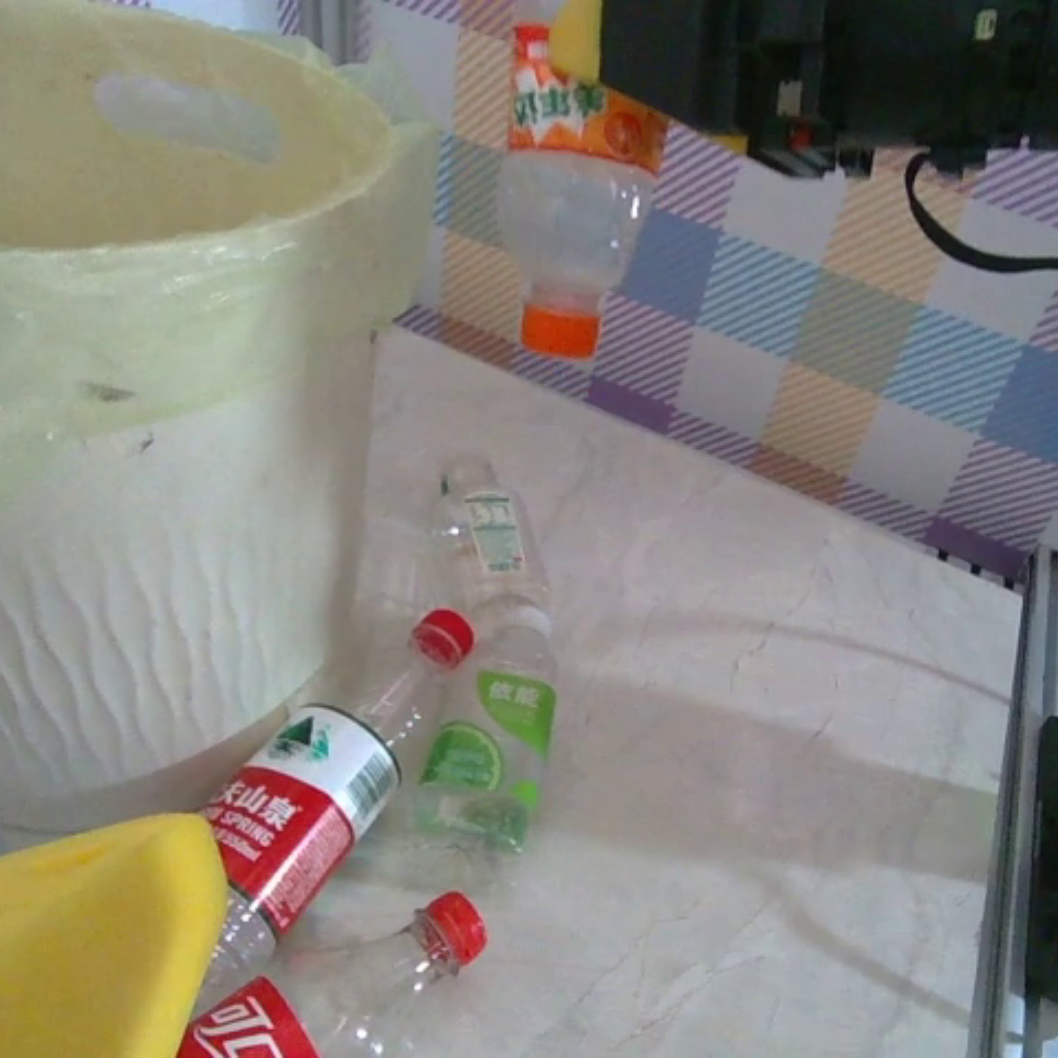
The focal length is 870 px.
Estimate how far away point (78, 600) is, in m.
0.306
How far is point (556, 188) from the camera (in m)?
0.291
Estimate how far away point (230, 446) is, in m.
0.300
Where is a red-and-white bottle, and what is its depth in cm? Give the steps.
Position in the image: (298, 805)
Edges: (253, 758), (357, 836)
Span in pixels = √((357 − 253)² + (836 − 758)²) = 130 px
Real span ≈ 5.9 cm
Depth = focal length × real span ÷ span in pixels = 870 × 5.9 ÷ 130 = 39.5 cm
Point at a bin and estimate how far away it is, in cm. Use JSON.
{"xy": [190, 208], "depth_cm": 43.9}
